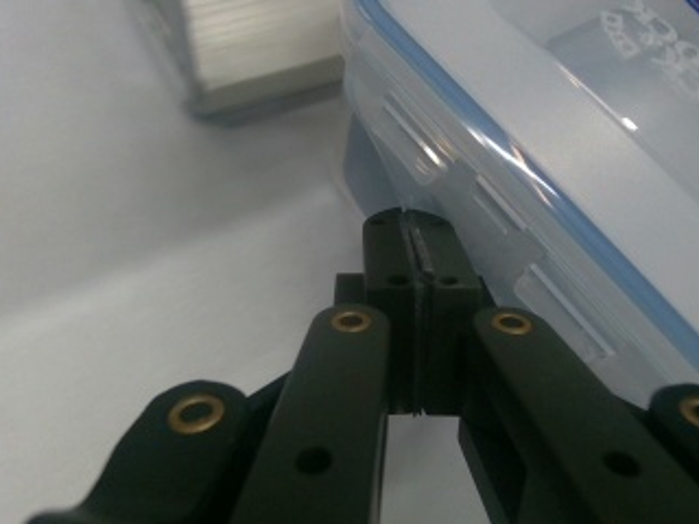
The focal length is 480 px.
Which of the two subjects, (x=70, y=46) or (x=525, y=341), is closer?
(x=525, y=341)

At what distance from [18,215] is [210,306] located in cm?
5.9

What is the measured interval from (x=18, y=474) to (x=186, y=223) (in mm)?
72

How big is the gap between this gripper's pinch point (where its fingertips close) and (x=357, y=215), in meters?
0.045

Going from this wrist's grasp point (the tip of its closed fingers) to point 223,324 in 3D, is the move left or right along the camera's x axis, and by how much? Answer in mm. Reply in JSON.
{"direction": "left", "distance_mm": 49}

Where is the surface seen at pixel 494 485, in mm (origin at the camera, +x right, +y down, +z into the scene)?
(22, 34, 70)

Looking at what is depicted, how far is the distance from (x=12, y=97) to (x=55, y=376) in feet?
0.297

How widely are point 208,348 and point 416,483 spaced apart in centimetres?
6.4

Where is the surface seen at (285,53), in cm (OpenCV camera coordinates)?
(-2.1, -6.7, 15.4)

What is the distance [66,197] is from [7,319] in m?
0.037

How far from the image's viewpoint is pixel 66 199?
0.139 metres

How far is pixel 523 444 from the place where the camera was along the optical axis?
0.194 feet

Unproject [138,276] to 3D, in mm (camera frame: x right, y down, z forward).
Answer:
(-58, 4, 133)

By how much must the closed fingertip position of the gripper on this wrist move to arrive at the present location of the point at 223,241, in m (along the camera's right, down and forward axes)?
(-0.052, -0.008, 0.029)

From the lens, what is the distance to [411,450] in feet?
0.404

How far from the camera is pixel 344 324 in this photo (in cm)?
8.1

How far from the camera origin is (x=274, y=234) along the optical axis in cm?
14.4

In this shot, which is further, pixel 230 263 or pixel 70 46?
pixel 70 46

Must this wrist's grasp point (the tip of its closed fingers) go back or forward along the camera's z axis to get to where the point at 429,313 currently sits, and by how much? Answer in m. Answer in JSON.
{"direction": "back", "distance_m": 0.025}

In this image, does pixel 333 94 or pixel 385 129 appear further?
pixel 333 94

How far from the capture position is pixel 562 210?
0.086 meters

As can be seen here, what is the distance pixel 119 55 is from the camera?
0.533 ft

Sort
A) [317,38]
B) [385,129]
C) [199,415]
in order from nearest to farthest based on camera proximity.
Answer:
[199,415], [385,129], [317,38]

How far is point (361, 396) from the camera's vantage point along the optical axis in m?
0.063

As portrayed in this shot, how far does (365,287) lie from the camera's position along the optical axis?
0.087 m

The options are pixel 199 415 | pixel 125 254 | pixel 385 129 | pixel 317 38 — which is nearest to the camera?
pixel 199 415

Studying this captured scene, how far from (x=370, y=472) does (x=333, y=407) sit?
11mm
